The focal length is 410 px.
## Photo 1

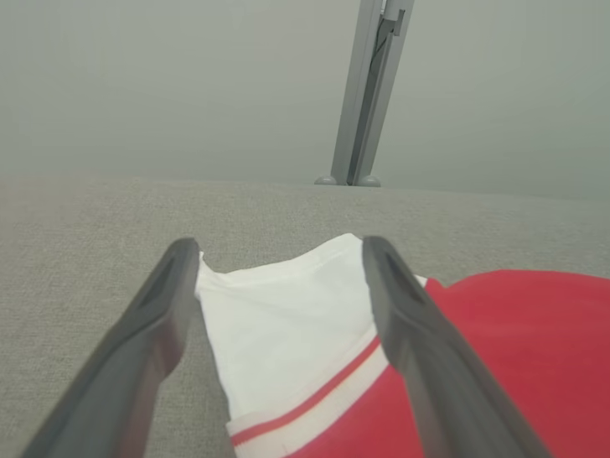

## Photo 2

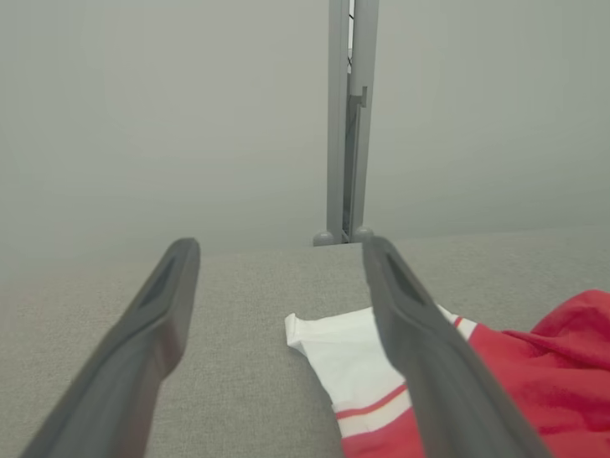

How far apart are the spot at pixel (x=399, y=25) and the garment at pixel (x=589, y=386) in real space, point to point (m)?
0.578

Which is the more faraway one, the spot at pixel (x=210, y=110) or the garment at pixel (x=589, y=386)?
spot at pixel (x=210, y=110)

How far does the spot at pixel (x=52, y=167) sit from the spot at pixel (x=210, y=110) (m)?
0.288

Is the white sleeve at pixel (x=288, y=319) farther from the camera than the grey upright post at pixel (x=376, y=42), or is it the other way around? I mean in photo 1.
grey upright post

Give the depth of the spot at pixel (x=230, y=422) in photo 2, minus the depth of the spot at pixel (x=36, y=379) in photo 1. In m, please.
0.079

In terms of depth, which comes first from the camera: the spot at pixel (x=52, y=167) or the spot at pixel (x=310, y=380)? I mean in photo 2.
spot at pixel (x=310, y=380)

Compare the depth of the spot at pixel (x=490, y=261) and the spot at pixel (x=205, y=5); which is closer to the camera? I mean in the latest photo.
spot at pixel (x=490, y=261)

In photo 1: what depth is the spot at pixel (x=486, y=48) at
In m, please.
0.618

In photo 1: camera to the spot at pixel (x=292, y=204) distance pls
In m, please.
0.366

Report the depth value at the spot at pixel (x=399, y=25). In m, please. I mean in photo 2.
0.646

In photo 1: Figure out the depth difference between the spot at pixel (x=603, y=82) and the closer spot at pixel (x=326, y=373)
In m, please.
0.465

